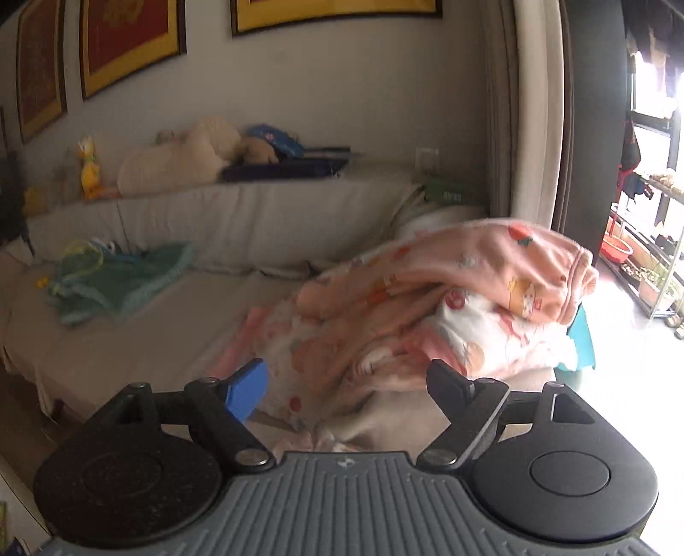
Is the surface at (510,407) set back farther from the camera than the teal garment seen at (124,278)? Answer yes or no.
No.
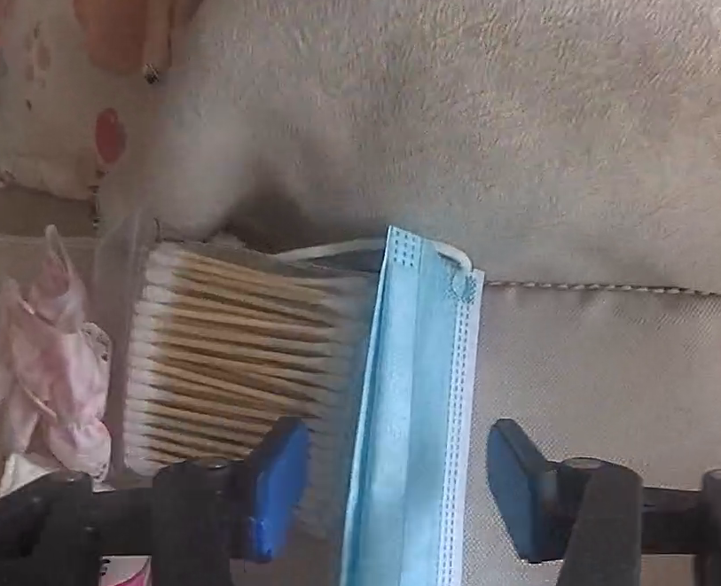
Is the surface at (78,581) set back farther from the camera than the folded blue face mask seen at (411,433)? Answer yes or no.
No.
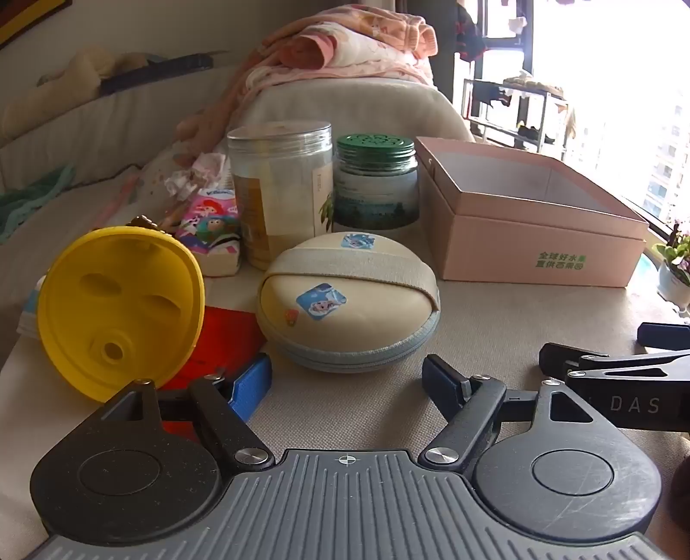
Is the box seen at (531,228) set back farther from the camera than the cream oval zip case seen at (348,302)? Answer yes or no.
Yes.
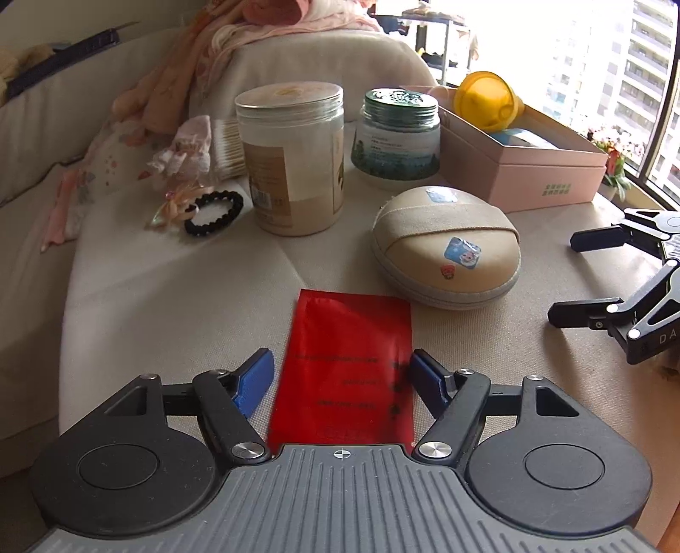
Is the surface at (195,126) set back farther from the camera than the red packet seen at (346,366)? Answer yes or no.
Yes.
